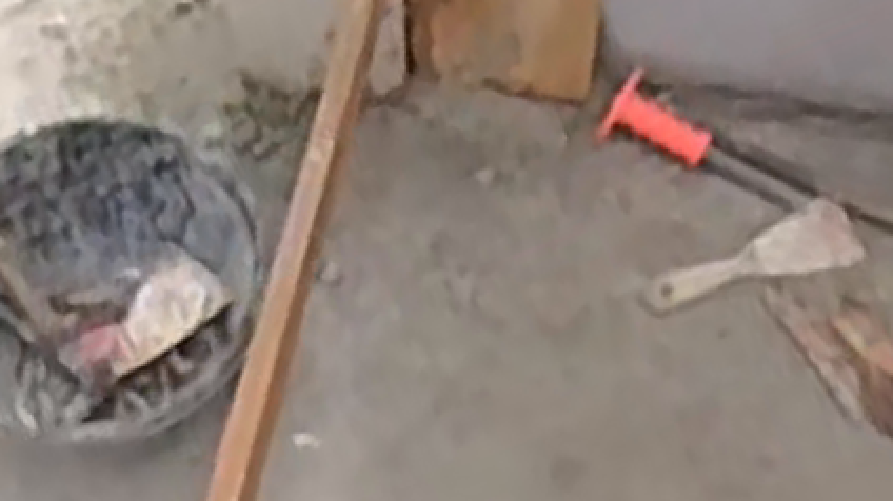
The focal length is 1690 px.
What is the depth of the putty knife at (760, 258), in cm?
152.8
